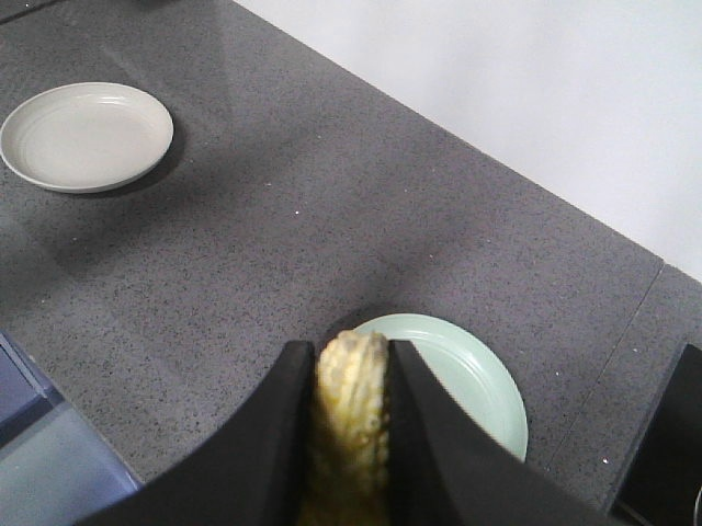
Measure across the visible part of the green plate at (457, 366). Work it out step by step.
True span ≈ 15.9 cm
Edges: (391, 314), (526, 421)
Span in pixels = √((526 - 391)² + (421 - 314)²) = 172 px
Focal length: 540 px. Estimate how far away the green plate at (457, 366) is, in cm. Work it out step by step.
Distance from the camera = focal length × true span / span in pixels = 540 × 15.9 / 172 = 49.9 cm
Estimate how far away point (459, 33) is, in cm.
70.0
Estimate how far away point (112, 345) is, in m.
0.522
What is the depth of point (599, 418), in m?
0.547
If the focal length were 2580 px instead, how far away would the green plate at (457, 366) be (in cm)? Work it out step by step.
Distance from the camera = focal length × true span / span in pixels = 2580 × 15.9 / 172 = 238.5 cm
